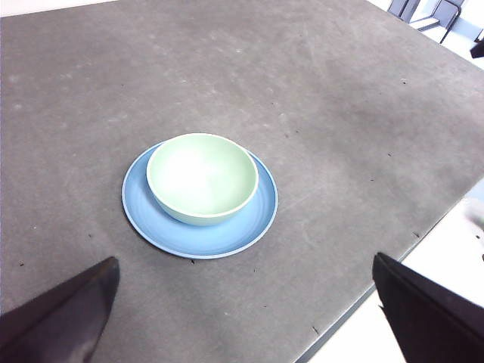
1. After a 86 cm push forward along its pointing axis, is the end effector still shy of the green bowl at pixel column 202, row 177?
nope
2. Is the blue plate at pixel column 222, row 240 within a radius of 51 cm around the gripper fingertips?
yep
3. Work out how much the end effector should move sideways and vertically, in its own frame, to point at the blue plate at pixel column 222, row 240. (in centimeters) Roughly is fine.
The gripper should go 3 cm to the left and 15 cm down.
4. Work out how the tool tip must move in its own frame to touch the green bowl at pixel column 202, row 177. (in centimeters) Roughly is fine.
The TCP reaches the green bowl at pixel column 202, row 177 after a tool-frame translation of 6 cm to the left, 9 cm down and 35 cm forward.
